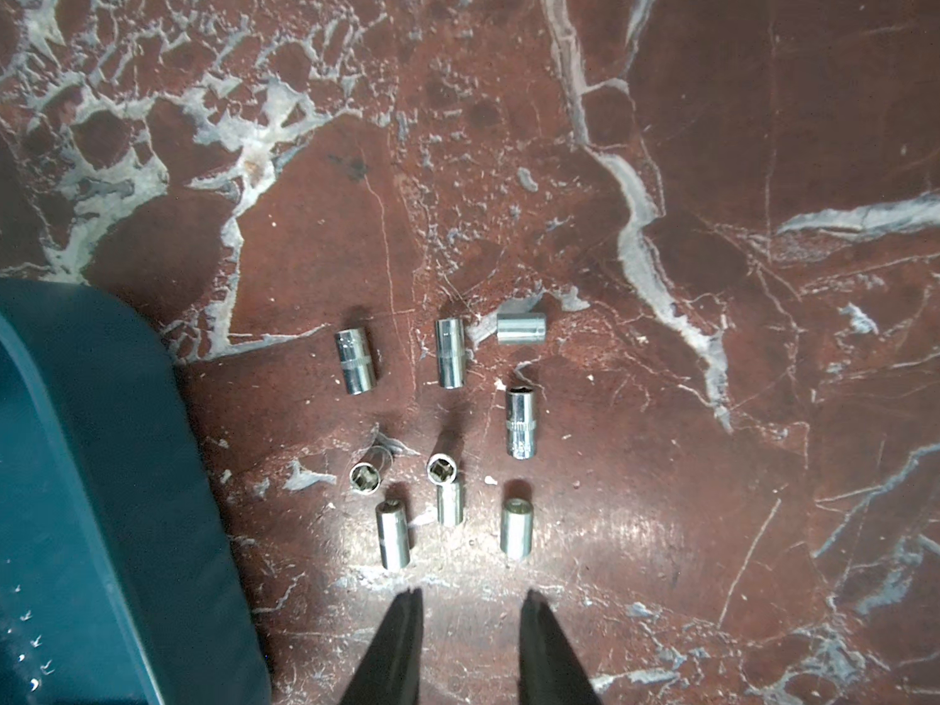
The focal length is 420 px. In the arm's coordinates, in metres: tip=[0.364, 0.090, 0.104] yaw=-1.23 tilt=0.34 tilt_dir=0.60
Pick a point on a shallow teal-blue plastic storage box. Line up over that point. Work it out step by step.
Shallow teal-blue plastic storage box: pixel (63, 615)
Going straight down, the gripper lands at: (488, 465)
Error right in the image ≈ -0.222 m
Error up in the image ≈ -0.087 m
Image right, in the arm's axes = (cos(yaw), sin(yaw)) = (cos(-1.23), sin(-1.23)) = (0.334, -0.942)
Image up, in the arm's axes = (-sin(yaw), cos(yaw)) = (0.942, 0.334)
Move = error right * image right + error up * image up = -0.222 * (0.334, -0.942) + (-0.087) * (0.942, 0.334) = (-0.156, 0.180) m
New position = tip + move = (0.364, 0.090) + (-0.156, 0.180) = (0.208, 0.270) m
Distance to move = sqrt((-0.156)^2 + 0.180^2) = 0.238 m
Lined up already (within 0.02 m)? 0.238 >= 0.02, so no
